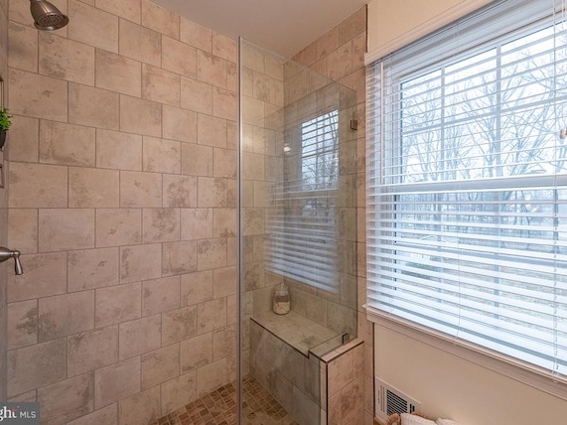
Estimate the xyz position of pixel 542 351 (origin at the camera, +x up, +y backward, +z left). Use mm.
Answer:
(-483, -874, -905)

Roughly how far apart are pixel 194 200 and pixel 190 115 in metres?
0.53

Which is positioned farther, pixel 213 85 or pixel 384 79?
pixel 213 85

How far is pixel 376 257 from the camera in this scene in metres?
1.40

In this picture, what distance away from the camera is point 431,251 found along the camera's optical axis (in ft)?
3.82

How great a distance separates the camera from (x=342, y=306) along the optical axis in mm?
1469

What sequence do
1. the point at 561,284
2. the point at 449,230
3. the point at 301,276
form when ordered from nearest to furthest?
the point at 561,284
the point at 449,230
the point at 301,276

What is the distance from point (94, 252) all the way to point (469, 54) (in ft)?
6.43

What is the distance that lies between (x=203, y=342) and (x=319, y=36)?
216 centimetres

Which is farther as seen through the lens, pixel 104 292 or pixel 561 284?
pixel 104 292

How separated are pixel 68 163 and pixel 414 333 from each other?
6.06 feet

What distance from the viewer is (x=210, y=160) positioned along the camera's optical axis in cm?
172

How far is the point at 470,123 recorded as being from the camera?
3.46 feet

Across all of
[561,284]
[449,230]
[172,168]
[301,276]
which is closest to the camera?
[561,284]

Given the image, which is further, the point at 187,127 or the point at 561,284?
the point at 187,127

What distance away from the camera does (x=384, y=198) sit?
53.7 inches

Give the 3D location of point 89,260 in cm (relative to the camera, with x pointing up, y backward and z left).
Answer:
(-24, -131, 97)

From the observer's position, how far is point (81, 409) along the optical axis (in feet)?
4.18

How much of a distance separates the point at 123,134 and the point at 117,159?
140 mm

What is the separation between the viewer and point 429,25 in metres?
1.14

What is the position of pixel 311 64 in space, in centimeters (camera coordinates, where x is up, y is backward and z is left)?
(104, -179, -20)

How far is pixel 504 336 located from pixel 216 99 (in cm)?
196

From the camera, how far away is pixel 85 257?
1.30 m
